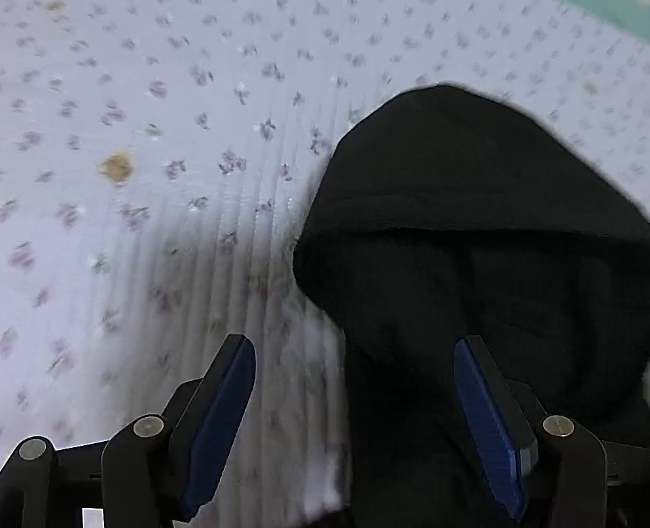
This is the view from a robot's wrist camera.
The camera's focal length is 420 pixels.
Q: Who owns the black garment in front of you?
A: I can't tell who owns it from the photo.
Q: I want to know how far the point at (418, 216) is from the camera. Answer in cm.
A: 18.4
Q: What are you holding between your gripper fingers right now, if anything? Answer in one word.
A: Nothing
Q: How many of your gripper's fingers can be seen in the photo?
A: Two fingers
